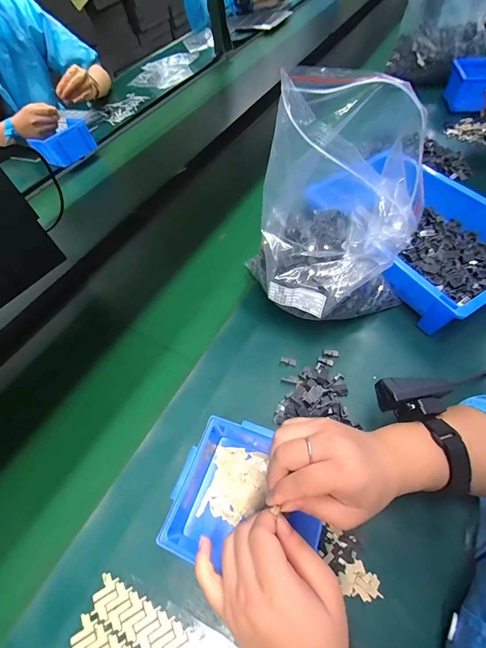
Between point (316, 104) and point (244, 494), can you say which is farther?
point (244, 494)

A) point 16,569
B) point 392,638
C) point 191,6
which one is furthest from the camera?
point 191,6

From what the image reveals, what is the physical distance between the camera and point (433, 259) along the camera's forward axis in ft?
1.46

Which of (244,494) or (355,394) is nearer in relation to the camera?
(244,494)

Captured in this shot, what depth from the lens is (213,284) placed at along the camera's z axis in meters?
0.54

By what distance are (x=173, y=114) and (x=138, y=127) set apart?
5.75 inches

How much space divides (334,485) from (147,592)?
0.23 metres

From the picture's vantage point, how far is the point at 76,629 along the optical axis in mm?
285

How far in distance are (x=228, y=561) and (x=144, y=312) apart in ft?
1.27

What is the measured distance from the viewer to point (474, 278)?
17.13 inches

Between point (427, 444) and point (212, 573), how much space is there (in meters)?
0.22

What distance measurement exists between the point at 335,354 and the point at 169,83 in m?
1.16

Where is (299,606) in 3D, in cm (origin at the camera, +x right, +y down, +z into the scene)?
(3.6, 18.2, 19.4)

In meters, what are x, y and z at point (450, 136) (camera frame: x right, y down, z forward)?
(0.482, -0.437, 0.698)

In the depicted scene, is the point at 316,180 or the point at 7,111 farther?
the point at 7,111

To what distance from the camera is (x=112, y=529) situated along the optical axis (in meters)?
0.32

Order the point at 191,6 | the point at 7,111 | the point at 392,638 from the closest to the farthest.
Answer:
the point at 392,638
the point at 7,111
the point at 191,6

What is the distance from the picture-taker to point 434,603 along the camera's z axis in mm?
274

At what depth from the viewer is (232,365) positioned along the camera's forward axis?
41.6 centimetres

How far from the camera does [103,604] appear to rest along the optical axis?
292mm

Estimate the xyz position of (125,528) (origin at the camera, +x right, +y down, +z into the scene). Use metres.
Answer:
(-0.127, 0.221, 0.324)

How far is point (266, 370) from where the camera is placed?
412mm

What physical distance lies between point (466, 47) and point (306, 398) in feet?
3.17
